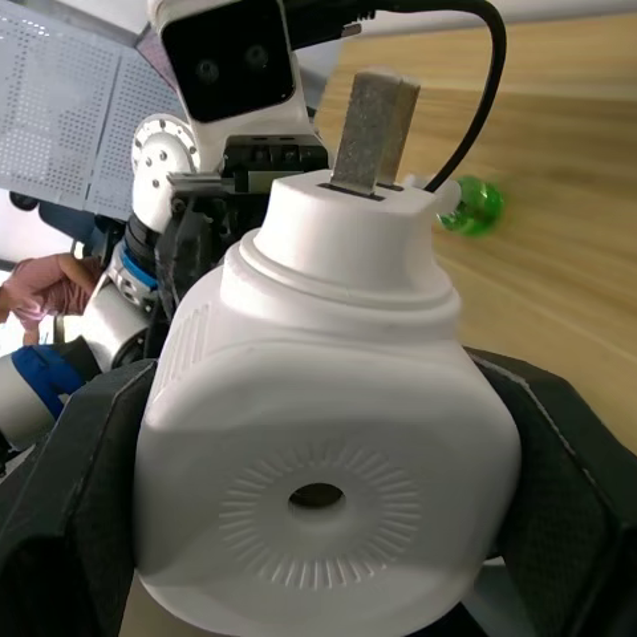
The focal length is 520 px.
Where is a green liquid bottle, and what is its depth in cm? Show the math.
Location: (478, 212)
Endpoints: (461, 234), (486, 182)
Span in pixels = sqrt((486 - 461)^2 + (234 - 182)^2) = 58 px
Physical span: about 4.6 cm
Distance = focal length * physical span / span in pixels = 520 * 4.6 / 58 = 41.2 cm
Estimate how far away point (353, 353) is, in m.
0.068
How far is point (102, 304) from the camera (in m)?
0.362
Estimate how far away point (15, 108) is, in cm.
130.3
